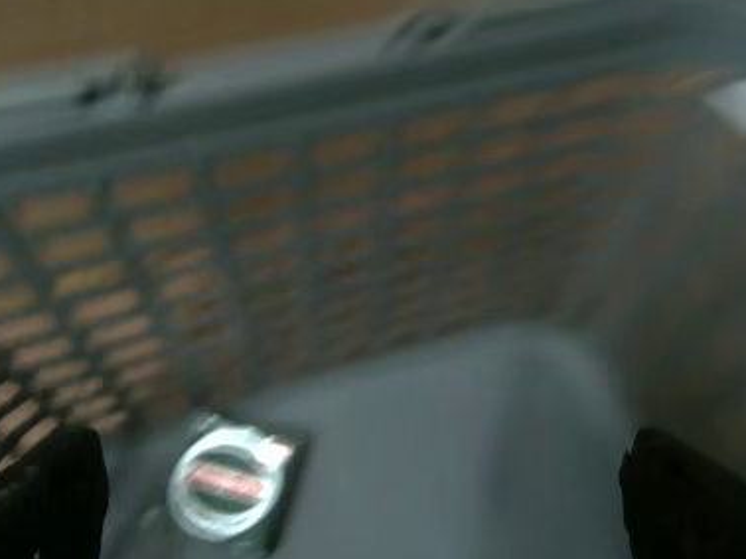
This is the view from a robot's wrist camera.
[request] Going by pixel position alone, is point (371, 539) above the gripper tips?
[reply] no
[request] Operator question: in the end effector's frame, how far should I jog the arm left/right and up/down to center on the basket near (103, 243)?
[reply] left: 4.0 inches; down: 1.6 inches
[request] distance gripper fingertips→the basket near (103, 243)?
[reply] 7.5 inches
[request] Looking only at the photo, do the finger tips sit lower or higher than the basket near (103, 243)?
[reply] lower
